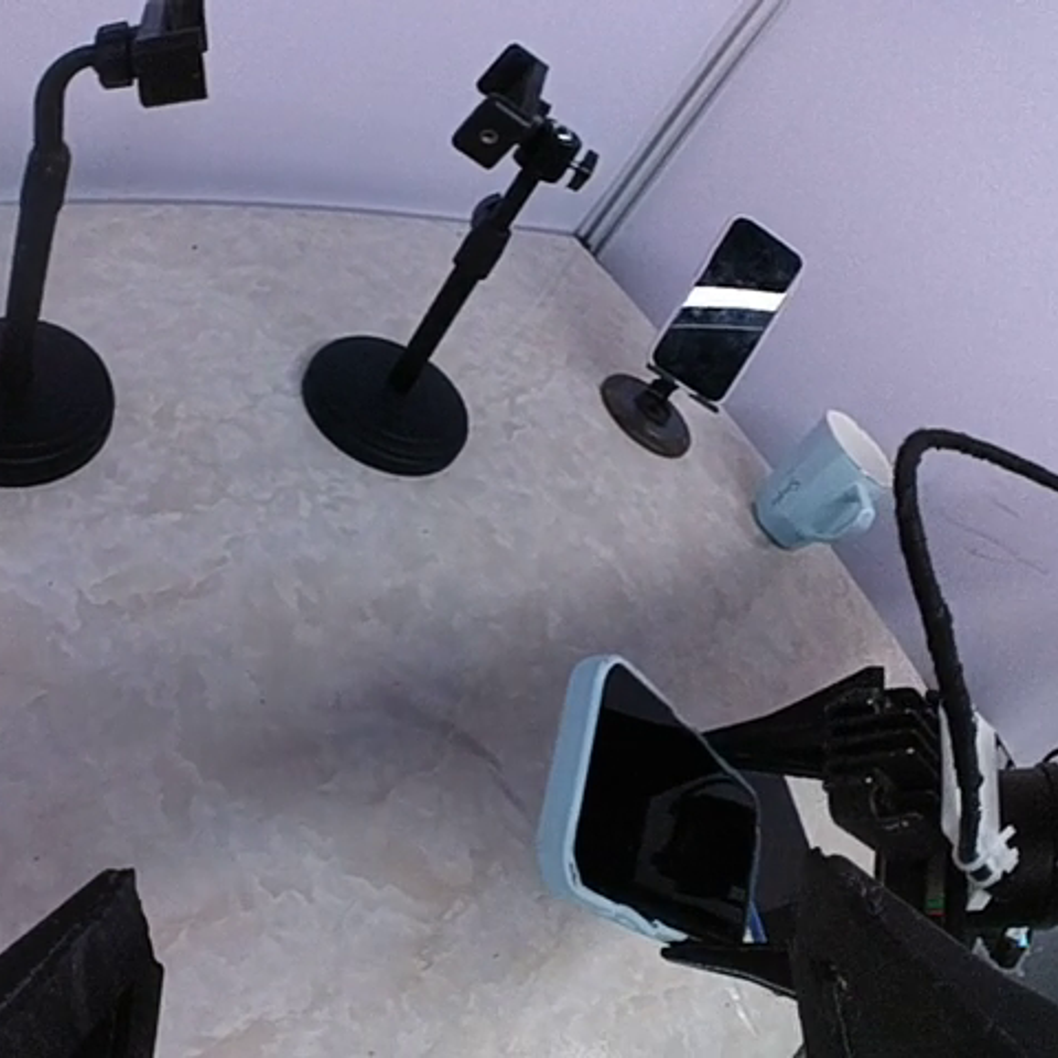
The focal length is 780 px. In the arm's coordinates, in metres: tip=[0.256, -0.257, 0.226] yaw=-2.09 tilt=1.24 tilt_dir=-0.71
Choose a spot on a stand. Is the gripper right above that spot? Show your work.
Stand: at (389, 408)
Where the gripper would land: (191, 1023)
Offset right in the picture ≈ 0.053 m
Offset up in the picture ≈ 0.352 m
Picture right, in the arm's axes = (cos(yaw), sin(yaw)) = (cos(-2.09), sin(-2.09)) = (-0.496, -0.868)
Picture up, in the arm's axes = (-sin(yaw), cos(yaw)) = (0.868, -0.496)
Move = offset right × picture right + offset up × picture up = 0.053 × (-0.496, -0.868) + 0.352 × (0.868, -0.496) = (0.279, -0.221) m
Target = tip + move = (0.256, -0.257) + (0.279, -0.221) = (0.535, -0.478) m
Distance to move = √(0.279² + (-0.221)²) = 0.356 m
Lined up (within 0.02 m)? 0.356 ≥ 0.02, so no
